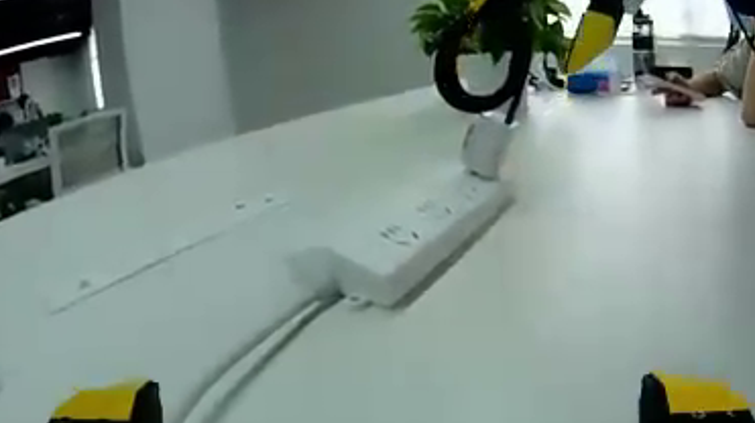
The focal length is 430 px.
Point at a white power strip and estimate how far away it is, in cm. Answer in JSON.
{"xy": [387, 249], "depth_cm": 25.8}
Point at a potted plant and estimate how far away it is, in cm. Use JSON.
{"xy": [483, 66], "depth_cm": 87.1}
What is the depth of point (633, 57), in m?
1.097
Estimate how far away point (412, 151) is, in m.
0.615
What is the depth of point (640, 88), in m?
1.045
